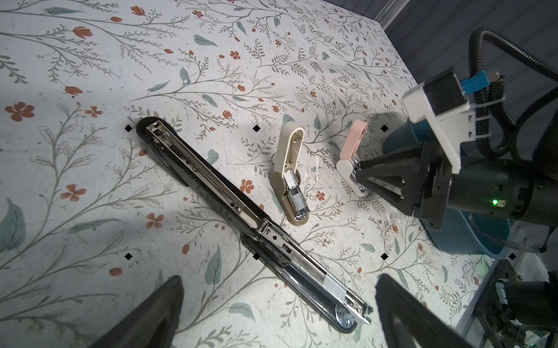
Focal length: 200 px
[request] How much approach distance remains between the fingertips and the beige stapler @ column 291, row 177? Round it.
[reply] 6 inches forward.
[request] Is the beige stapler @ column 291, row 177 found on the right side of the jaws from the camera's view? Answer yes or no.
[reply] yes
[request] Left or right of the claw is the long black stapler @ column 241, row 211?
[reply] Looks like left.
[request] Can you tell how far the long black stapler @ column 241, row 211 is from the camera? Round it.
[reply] Approximately 7 inches.
